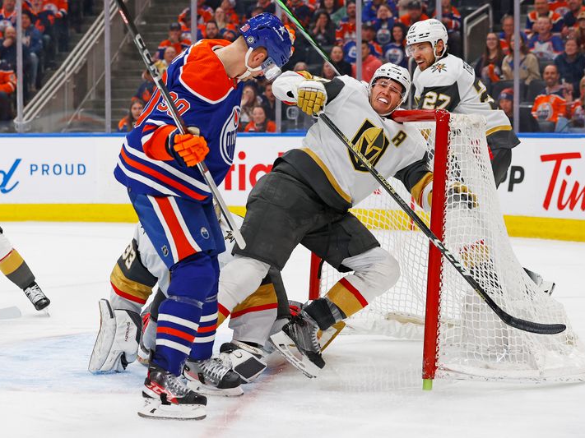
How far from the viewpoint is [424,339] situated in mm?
5946

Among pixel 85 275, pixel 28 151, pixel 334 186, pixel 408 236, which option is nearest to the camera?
pixel 334 186

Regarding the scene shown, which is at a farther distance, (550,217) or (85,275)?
(550,217)

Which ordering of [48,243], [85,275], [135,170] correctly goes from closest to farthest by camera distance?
[135,170] → [85,275] → [48,243]

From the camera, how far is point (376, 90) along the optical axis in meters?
6.43

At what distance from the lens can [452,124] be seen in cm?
599

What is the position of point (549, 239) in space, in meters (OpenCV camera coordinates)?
(1.80, 0.14, 13.58)

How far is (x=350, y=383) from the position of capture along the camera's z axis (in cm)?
620

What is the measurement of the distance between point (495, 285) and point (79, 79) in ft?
35.7

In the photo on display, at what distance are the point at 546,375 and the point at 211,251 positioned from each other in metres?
1.27

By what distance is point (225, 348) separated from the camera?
6.14 meters

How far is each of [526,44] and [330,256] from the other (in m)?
8.56

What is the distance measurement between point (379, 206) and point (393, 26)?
26.0 ft

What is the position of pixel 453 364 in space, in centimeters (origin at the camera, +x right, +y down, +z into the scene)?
(51, 46, 613)

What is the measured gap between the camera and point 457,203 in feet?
20.7

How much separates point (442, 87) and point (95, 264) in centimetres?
392

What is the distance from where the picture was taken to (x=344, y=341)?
24.5 ft

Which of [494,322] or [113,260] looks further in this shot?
[113,260]

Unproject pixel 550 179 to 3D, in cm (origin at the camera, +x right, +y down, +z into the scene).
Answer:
(181, -28, 1359)

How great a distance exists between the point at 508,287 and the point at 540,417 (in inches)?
40.0

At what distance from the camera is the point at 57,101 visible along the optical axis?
54.4ft

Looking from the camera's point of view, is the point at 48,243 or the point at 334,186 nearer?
the point at 334,186

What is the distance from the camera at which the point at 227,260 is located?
645 cm
